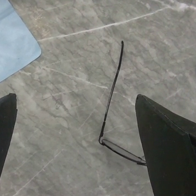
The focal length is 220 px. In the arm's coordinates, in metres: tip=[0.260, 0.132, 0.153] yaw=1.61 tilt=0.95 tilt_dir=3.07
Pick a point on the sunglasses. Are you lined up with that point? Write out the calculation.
Sunglasses: pixel (114, 82)
Spot straight below the gripper: (63, 94)
Offset right in the picture ≈ 0.067 m
Offset up in the picture ≈ 0.016 m
Picture right, in the arm's axes = (cos(yaw), sin(yaw)) = (cos(1.61), sin(1.61)) = (-0.039, 0.999)
Picture up, in the arm's axes = (-sin(yaw), cos(yaw)) = (-0.999, -0.039)
Move = offset right × picture right + offset up × picture up = 0.067 × (-0.039, 0.999) + 0.016 × (-0.999, -0.039) = (-0.019, 0.066) m
Goal = tip + move = (0.260, 0.132) + (-0.019, 0.066) = (0.241, 0.198) m
Distance to move = √((-0.019)² + 0.066²) = 0.069 m
Lined up (within 0.02 m)? 0.069 ≥ 0.02, so no
